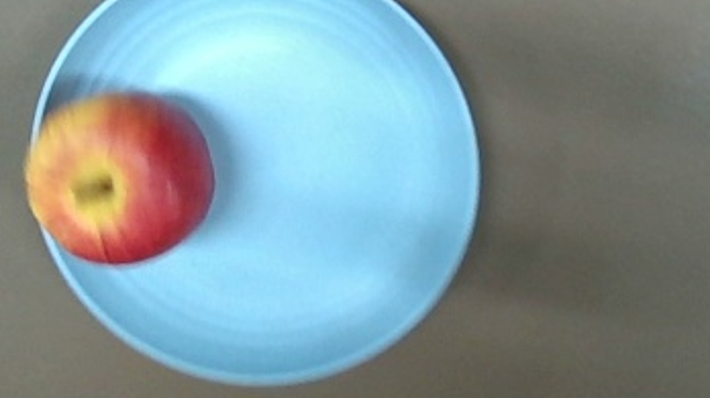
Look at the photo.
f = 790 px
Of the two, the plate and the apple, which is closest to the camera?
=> The apple, it seems.
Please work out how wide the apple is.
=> Best guess: 3.0 in.
